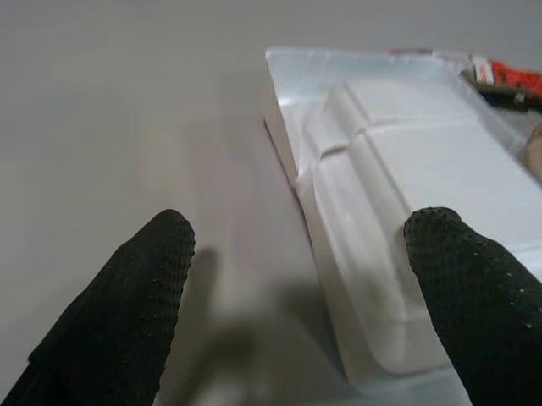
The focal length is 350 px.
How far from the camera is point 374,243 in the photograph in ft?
0.352

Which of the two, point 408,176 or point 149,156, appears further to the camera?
point 149,156

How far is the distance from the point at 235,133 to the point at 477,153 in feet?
0.373

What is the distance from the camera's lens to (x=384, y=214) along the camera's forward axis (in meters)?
0.110

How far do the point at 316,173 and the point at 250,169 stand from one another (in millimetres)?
48

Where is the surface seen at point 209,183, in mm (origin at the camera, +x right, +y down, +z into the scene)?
(-30, -10, 162)

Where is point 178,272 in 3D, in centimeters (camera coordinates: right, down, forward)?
(-2.4, 1.7, 8.6)

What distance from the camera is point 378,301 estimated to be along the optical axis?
98 mm

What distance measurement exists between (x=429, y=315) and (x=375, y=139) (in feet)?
0.218

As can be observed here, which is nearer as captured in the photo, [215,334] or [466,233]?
[466,233]

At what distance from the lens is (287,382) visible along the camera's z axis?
11.3cm

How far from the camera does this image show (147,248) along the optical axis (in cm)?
7.6

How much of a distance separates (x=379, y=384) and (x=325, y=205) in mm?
60

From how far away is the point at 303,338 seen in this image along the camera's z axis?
12.1 cm

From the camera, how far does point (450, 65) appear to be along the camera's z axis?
0.223 metres

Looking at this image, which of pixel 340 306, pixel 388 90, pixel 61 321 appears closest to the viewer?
pixel 61 321

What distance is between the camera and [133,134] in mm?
179

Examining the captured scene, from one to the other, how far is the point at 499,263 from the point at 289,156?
0.305ft

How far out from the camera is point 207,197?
0.514 ft

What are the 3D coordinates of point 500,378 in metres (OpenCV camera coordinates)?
(0.041, 0.031, 0.061)

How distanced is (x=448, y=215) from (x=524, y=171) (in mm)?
67

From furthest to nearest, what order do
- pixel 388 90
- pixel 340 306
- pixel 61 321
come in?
pixel 388 90 > pixel 340 306 > pixel 61 321

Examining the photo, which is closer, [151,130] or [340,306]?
[340,306]
